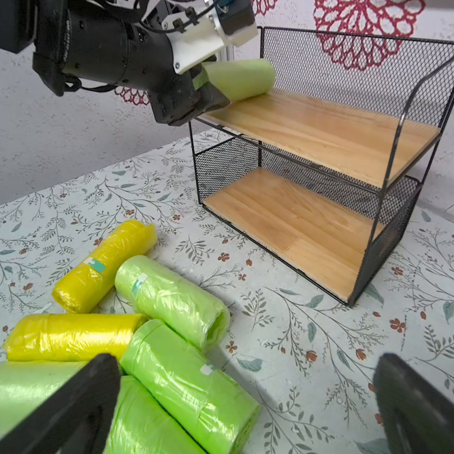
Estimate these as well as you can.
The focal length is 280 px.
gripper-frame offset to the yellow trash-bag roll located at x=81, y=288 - left 7.8 inches, down 5.3 inches, forward 7.6 inches
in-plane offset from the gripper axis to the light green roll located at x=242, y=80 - left 0.3 inches, up 2.6 inches
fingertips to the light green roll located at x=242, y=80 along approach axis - 14.5 inches
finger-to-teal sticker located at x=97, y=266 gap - 12.5 inches
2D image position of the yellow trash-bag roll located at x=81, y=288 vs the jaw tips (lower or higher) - higher
